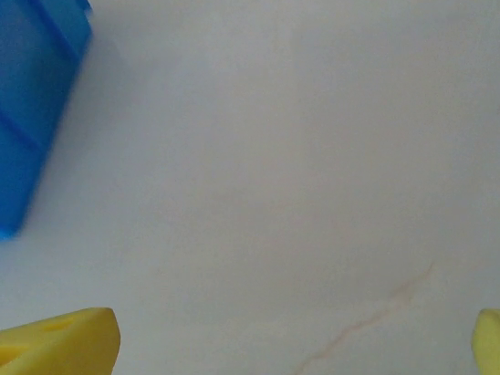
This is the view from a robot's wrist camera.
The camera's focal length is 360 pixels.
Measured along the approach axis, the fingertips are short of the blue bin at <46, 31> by 8 in.
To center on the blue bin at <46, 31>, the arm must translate left.
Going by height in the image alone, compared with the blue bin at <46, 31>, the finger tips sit lower.
